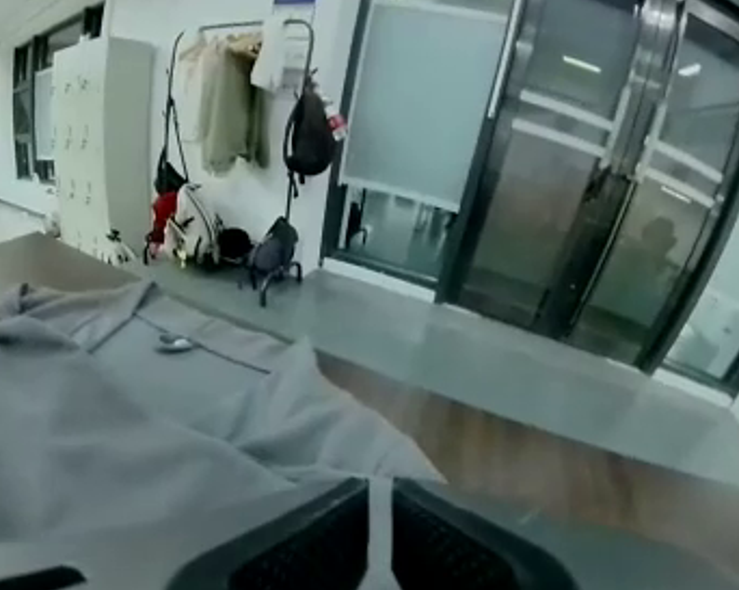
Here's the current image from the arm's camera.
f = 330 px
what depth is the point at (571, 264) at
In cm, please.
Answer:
The camera is 191.4 centimetres from the point at (571, 264).
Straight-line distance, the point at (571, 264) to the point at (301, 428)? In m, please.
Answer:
Just about 2.202 metres.
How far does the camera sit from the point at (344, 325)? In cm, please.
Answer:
I'd say 180.9 centimetres.
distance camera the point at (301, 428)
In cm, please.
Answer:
That's 20.4 centimetres.
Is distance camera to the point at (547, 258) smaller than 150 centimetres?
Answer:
No.
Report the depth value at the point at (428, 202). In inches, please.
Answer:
Estimated at 83.5 inches.
